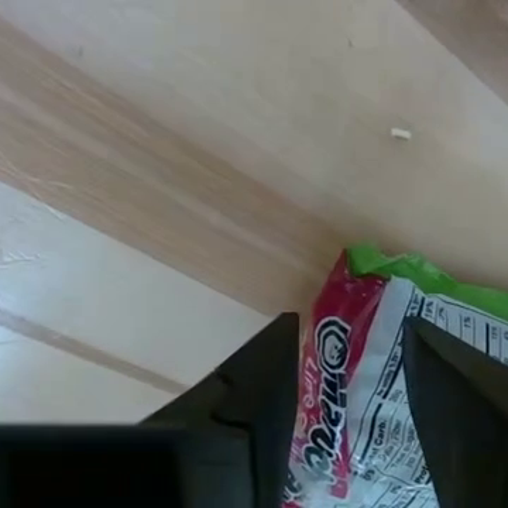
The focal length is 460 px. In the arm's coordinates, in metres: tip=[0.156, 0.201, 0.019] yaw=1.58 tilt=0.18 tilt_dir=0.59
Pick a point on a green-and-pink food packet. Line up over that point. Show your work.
Green-and-pink food packet: pixel (390, 404)
Spot straight below the gripper: (353, 325)
Gap right in the picture ≈ 0.010 m
Gap up in the picture ≈ -0.021 m
Picture right, in the arm's axes = (cos(yaw), sin(yaw)) = (cos(1.58), sin(1.58)) = (-0.009, 1.000)
Picture up, in the arm's axes = (-sin(yaw), cos(yaw)) = (-1.000, -0.009)
Move = gap right · picture right + gap up · picture up = 0.010 · (-0.009, 1.000) + (-0.021) · (-1.000, -0.009) = (0.021, 0.010) m
Goal = tip + move = (0.156, 0.201) + (0.021, 0.010) = (0.177, 0.211) m
Length of the move = √(0.021² + 0.010²) = 0.023 m
Lined up to begin with (within 0.02 m)? 0.023 ≥ 0.02, so no
